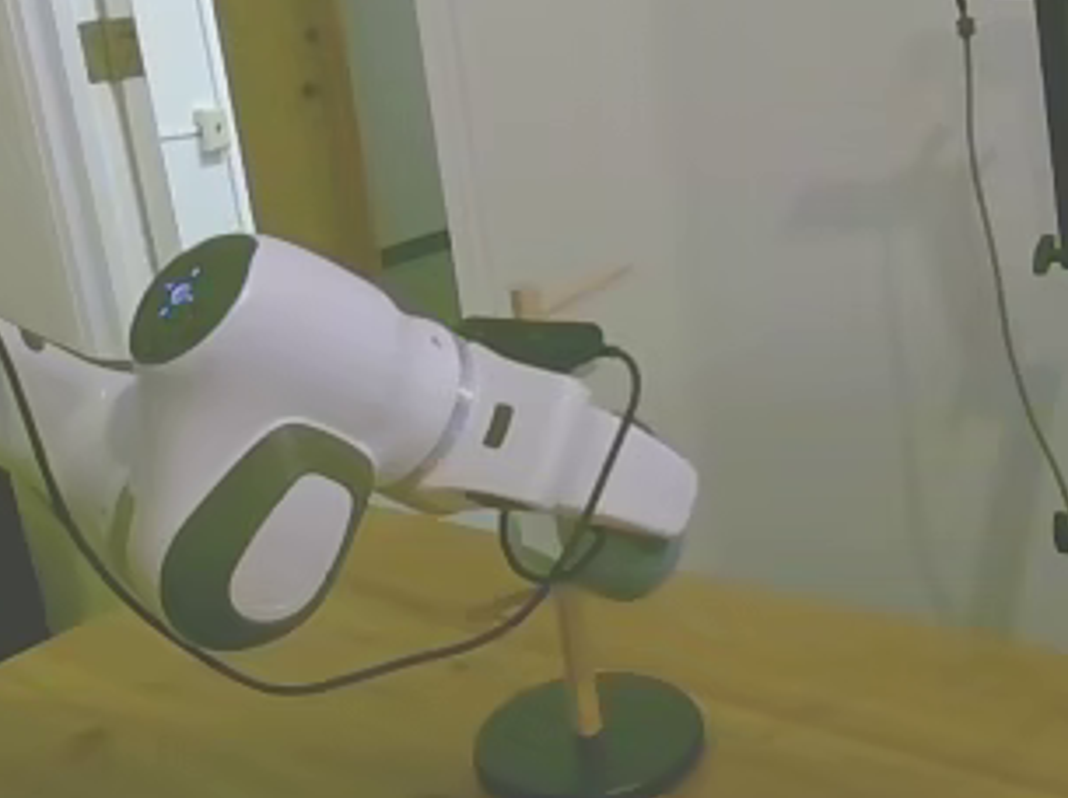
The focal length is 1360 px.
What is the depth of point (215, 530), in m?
0.566
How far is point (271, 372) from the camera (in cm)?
57.5
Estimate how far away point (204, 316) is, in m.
0.562
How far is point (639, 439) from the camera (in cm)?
64.8
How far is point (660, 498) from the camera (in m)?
0.656
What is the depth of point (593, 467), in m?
0.638
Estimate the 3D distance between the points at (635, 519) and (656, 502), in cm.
1.5
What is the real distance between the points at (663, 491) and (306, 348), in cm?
18.9
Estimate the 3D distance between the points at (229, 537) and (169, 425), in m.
0.054
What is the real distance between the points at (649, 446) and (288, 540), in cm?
17.8
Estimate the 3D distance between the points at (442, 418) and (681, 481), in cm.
12.2
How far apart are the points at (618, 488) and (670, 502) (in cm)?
3.4
